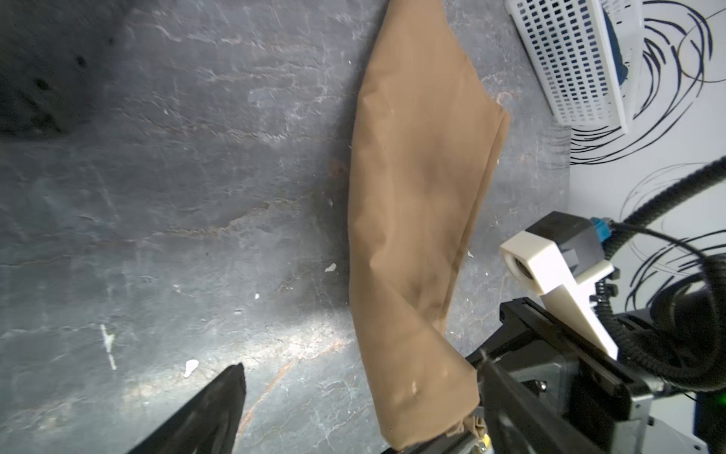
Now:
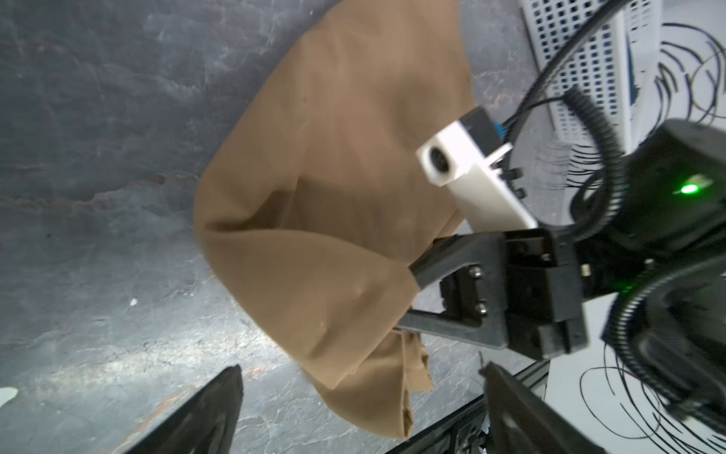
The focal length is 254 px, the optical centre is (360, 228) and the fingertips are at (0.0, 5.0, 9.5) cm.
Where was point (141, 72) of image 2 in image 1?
[249, 131]
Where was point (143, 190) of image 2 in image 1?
[256, 215]
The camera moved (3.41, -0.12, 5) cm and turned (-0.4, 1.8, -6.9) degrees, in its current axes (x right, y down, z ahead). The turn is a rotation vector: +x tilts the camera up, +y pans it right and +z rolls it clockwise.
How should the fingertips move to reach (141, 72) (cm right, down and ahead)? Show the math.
Match in image 1: (249, 131)
Lens distortion: small
Corrected for the turn = (249, 131) rotated by (0.4, -1.8, 6.9) degrees = (252, 114)
Parallax in x = 252 - 141 = 111 px
Pixels from centre = 252 - 360 = -108 px
Depth = (focal length × move right - pixels from centre × move ahead) / parallax = (254 × 3.41 - (-108) × 5) / 111 = (866.14 - (-540)) / 111 = 1406.14 / 111 = 12.7 cm
Right of the camera ≈ -11.0 cm
Down from the camera ≈ -7.3 cm
Offset = (right, down, depth) - fingertips = (-11.0, -7.3, 12.7) - (0.0, 5.0, 9.5) = (-11.0, -12.3, 3.2) cm
Between the fingers? no
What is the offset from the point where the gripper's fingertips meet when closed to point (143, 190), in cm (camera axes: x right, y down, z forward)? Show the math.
Match in image 1: (256, 215)
Lens distortion: small
Corrected for the turn = (256, 215) rotated by (0.4, -1.8, 6.9) degrees = (249, 200)
Parallax in x = 249 - 143 = 106 px
Pixels from centre = 249 - 360 = -111 px
Depth = (focal length × move right - pixels from centre × move ahead) / parallax = (254 × 3.41 - (-111) × 5) / 106 = (866.14 - (-555)) / 106 = 1421.14 / 106 = 13.4 cm
Right of the camera = (x - centre x) × depth / focal length = (143 - 360) × 13.4 / 254 = -11.4 cm
Down from the camera = (y - centre y) × depth / focal length = (190 - 228) × 13.4 / 254 = -2.0 cm
Offset = (right, down, depth) - fingertips = (-11.4, -2.0, 13.4) - (0.0, 5.0, 9.5) = (-11.4, -7.0, 3.9) cm
Between the fingers? no
